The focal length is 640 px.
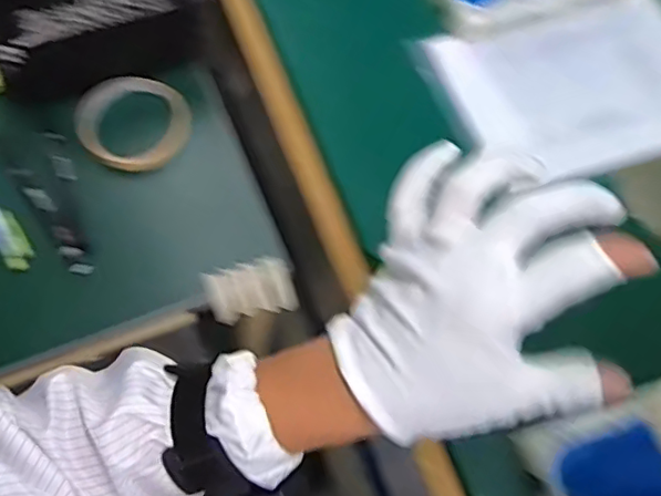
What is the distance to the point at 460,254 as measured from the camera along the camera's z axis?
295mm

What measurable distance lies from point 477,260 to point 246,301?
0.235 meters

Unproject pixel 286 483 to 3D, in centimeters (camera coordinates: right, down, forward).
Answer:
(-2.4, 12.9, 34.0)

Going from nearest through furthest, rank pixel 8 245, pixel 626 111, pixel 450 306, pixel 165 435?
1. pixel 450 306
2. pixel 165 435
3. pixel 8 245
4. pixel 626 111

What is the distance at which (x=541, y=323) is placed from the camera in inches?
11.29

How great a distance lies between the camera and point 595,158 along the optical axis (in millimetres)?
531

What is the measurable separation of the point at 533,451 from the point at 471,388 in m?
0.153

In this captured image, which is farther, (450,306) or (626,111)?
(626,111)

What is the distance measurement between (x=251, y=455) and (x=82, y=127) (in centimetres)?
34.3

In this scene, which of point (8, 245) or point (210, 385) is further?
point (8, 245)

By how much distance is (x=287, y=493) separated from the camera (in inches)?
13.38

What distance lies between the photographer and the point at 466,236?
0.300 metres

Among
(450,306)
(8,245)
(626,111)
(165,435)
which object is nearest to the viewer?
(450,306)

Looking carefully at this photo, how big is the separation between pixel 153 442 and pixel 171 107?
0.318 metres

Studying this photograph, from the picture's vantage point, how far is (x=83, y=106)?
1.736 feet

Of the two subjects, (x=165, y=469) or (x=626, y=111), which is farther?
(x=626, y=111)

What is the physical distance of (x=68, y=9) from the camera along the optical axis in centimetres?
56.3

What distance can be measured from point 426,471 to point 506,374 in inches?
6.05

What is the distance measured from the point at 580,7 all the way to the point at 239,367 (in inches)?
17.65

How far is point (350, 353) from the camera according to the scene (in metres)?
0.310

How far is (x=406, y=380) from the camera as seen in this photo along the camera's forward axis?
11.52 inches

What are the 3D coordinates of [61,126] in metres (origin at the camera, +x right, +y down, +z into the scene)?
(-0.233, -0.105, 0.533)

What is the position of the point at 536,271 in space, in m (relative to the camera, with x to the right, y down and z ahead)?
(0.087, 0.011, 0.287)
